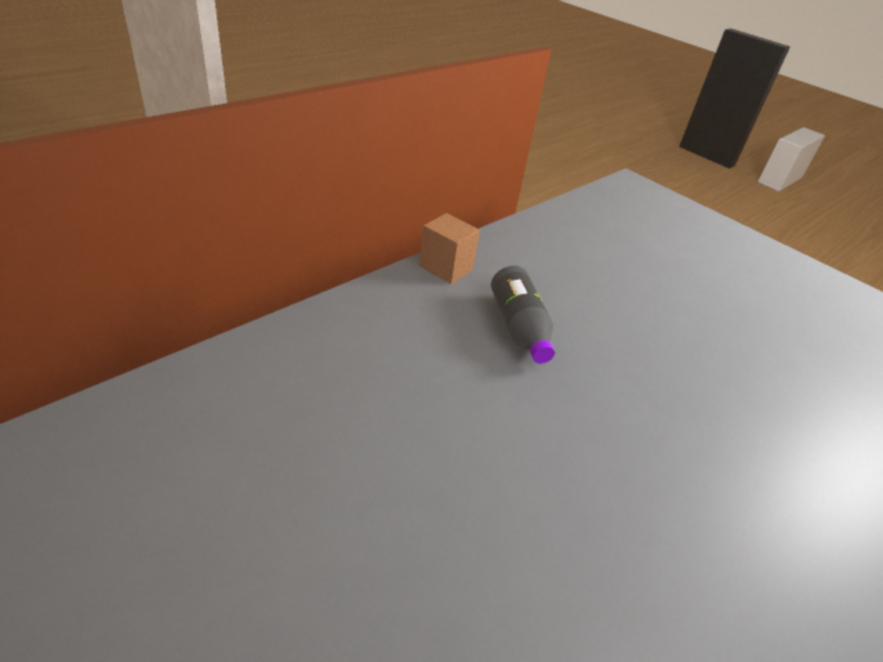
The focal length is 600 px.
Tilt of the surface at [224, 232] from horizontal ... 90 degrees
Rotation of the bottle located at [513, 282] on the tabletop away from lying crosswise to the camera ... 79 degrees
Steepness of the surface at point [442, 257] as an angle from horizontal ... 90 degrees
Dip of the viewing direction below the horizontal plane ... 41 degrees
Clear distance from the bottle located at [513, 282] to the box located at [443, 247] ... 5.9 cm
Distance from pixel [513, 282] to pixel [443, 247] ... 12.3 cm
